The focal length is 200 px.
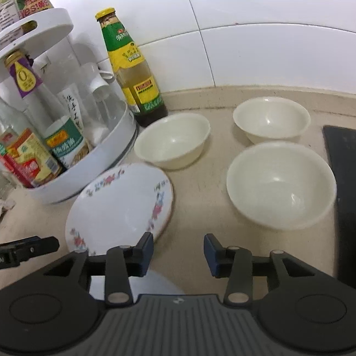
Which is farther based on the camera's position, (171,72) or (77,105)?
(171,72)

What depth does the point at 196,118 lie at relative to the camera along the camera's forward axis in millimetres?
312

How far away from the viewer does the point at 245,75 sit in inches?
13.34

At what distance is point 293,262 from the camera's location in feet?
0.236

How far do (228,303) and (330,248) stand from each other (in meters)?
0.179

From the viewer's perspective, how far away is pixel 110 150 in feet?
1.100

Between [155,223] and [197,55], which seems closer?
[155,223]

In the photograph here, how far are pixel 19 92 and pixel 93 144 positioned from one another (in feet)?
0.579

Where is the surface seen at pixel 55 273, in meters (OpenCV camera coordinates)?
(-0.051, 0.039, 0.066)

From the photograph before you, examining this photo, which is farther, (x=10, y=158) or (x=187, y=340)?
(x=10, y=158)

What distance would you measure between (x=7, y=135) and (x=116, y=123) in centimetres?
21.1

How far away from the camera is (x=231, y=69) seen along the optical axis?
342 mm

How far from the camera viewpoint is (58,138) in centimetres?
28.3

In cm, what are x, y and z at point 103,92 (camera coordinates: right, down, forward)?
(-16.3, -19.1, 40.2)

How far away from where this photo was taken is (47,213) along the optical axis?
340 millimetres

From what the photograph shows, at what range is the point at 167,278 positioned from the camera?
0.640 ft

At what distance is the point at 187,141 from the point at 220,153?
0.198 feet

